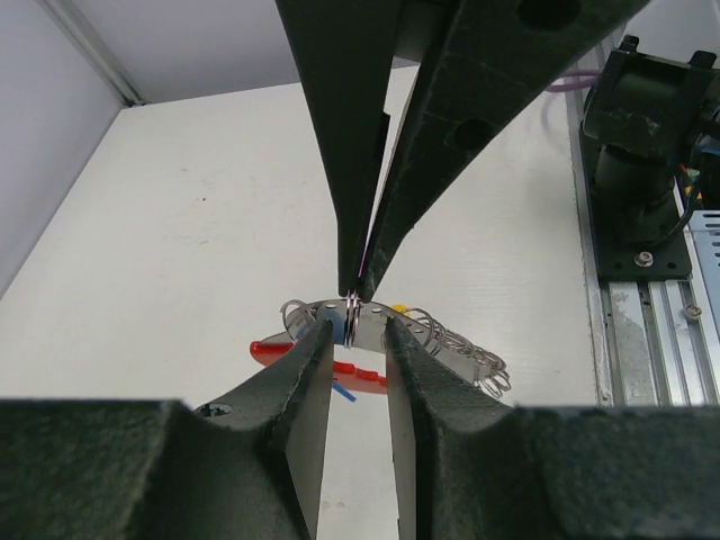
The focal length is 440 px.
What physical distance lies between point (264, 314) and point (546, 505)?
440mm

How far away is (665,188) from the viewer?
0.373m

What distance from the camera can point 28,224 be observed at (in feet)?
2.081

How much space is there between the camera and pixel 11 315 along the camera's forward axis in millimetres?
557

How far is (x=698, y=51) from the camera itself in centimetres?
28.1

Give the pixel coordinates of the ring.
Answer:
(352, 320)

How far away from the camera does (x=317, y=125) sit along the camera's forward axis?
95 millimetres

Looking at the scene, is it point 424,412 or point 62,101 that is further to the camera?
point 62,101

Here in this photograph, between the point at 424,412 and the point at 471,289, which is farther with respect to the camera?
the point at 471,289

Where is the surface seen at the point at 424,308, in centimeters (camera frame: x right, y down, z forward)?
(5.9, 3.2, 41.0)

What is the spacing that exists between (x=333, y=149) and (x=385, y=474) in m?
0.307

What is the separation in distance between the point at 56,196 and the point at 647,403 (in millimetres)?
792

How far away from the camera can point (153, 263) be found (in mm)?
538

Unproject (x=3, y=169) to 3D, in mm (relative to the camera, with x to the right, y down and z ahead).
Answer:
(-497, -146, 608)

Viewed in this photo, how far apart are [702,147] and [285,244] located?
38.3cm

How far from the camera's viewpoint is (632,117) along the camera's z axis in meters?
0.313

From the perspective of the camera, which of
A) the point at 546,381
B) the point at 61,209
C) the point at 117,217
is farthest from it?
the point at 61,209

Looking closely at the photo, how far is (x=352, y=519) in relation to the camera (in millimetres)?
333
